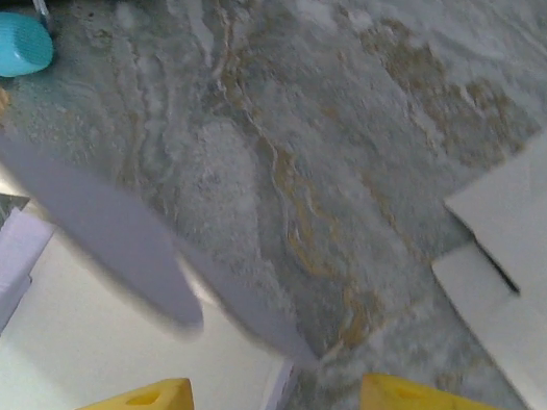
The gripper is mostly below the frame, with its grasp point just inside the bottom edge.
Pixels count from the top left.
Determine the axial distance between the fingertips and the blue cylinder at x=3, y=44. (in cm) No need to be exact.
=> 26 centimeters
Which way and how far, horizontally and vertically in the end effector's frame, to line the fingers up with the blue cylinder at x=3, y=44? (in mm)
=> 194 millimeters left / 77 millimeters up
